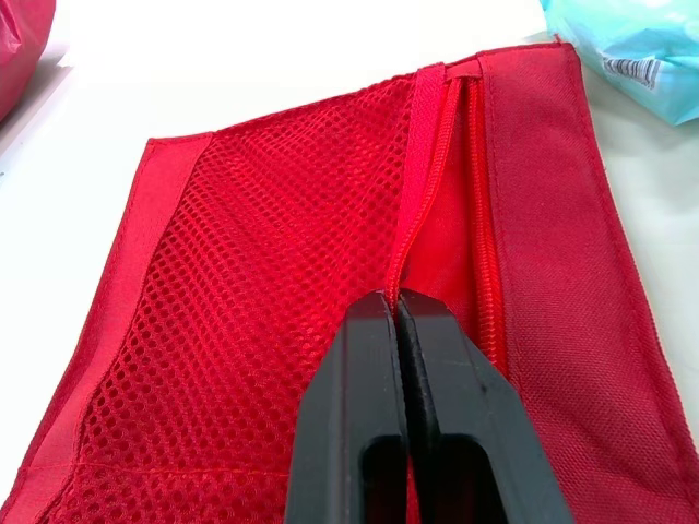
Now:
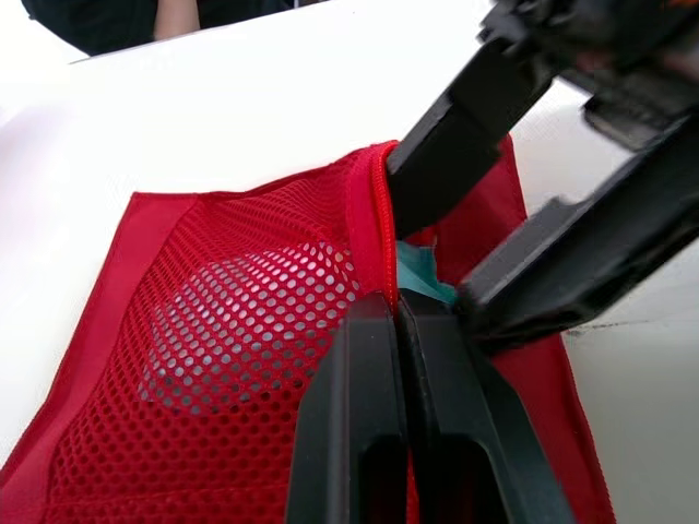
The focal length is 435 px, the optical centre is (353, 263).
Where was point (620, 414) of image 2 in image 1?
out of view
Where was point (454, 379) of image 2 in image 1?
on the gripper
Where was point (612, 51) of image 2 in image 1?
out of view
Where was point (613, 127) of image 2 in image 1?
out of view
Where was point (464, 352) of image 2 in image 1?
on the gripper
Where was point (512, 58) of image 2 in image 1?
out of view
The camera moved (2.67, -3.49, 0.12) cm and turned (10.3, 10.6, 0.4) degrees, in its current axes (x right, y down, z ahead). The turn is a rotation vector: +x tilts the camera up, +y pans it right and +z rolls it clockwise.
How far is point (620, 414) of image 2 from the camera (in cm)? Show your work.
Match in image 1: out of view, so can't triangulate
Estimated depth ~ 11.0 cm
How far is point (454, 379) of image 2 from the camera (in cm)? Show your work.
Match in image 1: it moves with the camera, so can't triangulate
Estimated depth ~ 6.4 cm
